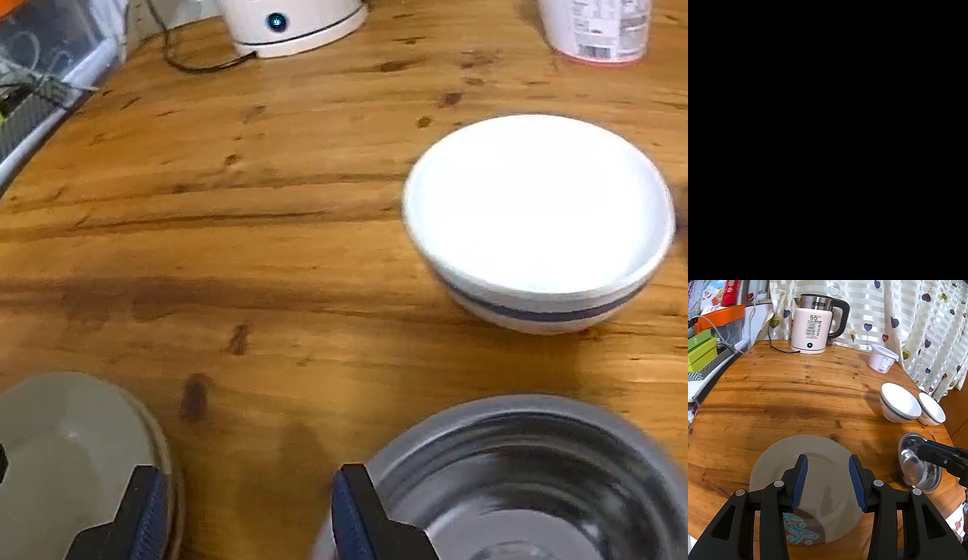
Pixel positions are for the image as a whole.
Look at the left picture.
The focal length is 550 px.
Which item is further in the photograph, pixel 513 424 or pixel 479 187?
pixel 479 187

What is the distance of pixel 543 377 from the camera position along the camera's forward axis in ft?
0.73

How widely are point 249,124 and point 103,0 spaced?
52.6cm

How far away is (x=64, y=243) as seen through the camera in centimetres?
38.0

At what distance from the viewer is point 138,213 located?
378 mm

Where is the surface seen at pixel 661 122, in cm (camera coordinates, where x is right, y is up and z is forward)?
(22.1, 11.1, 31.8)

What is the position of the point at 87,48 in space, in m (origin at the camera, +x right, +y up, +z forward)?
(-0.383, 0.377, 0.736)

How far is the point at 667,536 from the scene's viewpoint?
0.14m

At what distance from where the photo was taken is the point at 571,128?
232mm

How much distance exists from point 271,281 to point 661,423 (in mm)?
210

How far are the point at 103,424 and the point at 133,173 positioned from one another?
258mm

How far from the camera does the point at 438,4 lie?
1.689 feet

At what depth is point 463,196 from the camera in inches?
9.02

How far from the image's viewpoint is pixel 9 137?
55.6 centimetres

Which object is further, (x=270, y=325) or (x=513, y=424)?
(x=270, y=325)

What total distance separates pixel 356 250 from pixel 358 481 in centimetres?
19.8

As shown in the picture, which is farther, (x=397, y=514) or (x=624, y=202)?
(x=624, y=202)
